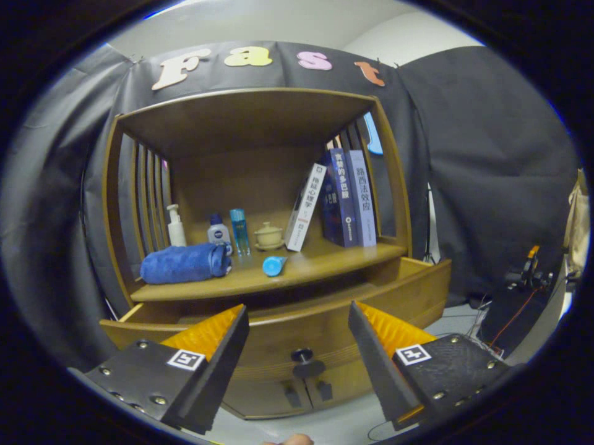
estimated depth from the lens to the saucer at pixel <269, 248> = 0.547 m
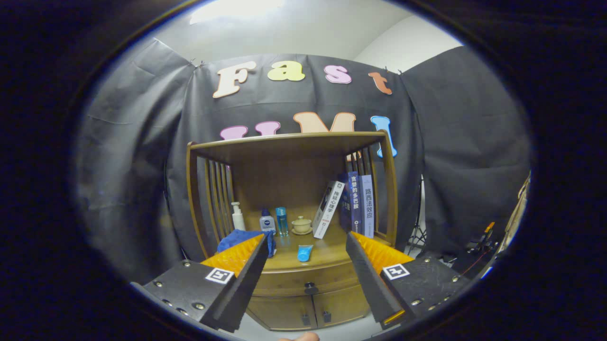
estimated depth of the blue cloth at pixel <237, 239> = 0.421 m
